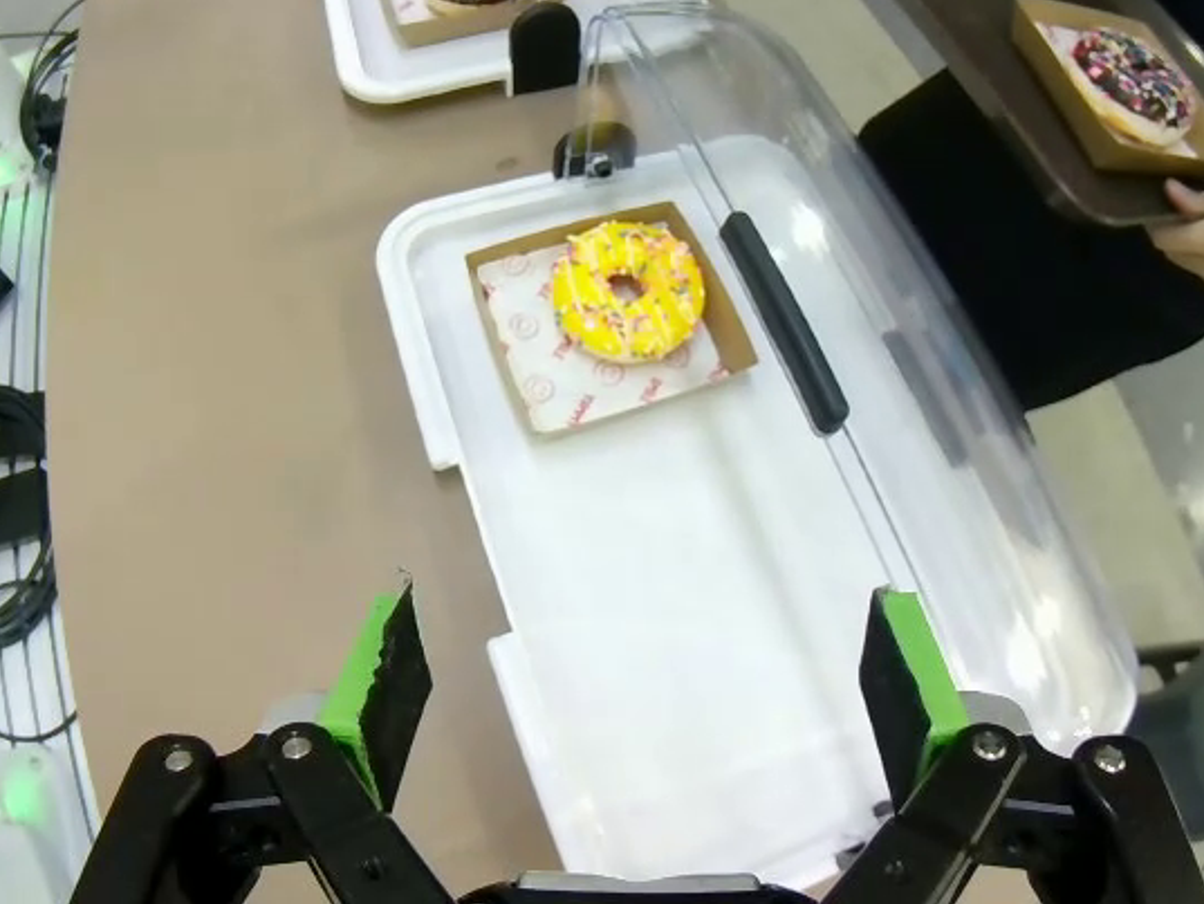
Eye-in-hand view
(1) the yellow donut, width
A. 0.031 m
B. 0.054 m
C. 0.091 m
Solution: C. 0.091 m
